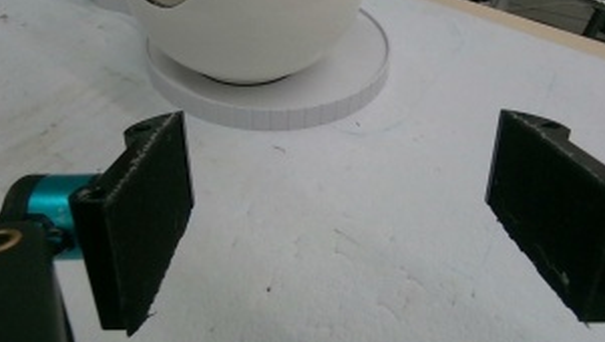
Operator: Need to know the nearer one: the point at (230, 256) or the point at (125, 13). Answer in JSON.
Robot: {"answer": "point at (230, 256)"}
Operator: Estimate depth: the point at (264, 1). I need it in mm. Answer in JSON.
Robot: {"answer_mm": 196}
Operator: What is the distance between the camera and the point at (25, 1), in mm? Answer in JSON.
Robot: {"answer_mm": 345}
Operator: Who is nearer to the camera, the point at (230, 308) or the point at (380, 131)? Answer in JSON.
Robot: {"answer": "point at (230, 308)"}
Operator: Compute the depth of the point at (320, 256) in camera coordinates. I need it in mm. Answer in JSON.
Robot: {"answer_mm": 197}
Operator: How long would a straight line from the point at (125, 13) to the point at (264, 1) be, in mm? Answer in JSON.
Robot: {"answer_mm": 192}
